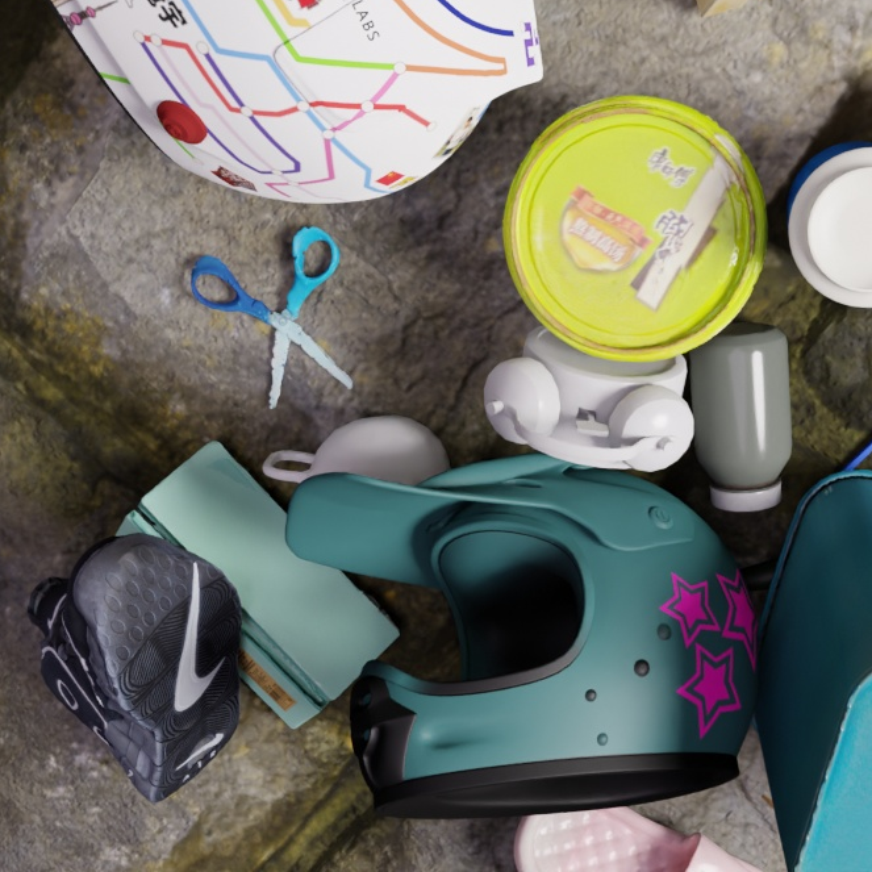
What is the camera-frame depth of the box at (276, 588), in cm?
83.2
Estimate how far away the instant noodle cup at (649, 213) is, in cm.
70.0
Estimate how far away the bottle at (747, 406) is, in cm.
73.7
